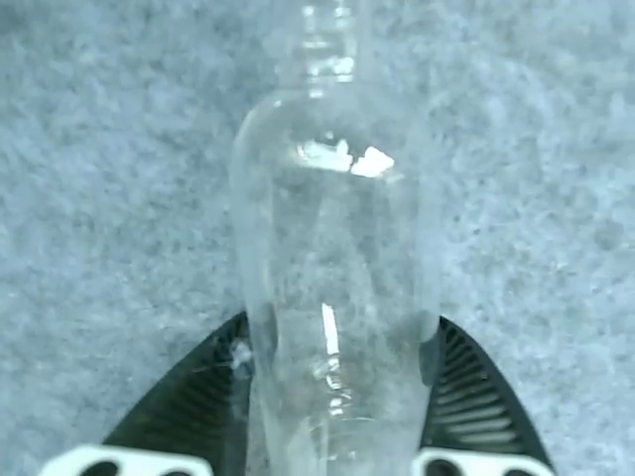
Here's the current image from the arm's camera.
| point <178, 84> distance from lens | 101 mm |
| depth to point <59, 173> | 107 mm |
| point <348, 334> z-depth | 118 mm |
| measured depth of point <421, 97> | 103 mm |
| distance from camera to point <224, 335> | 108 mm |
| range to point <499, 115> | 105 mm |
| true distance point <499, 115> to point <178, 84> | 74 mm |
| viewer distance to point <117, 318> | 120 mm |
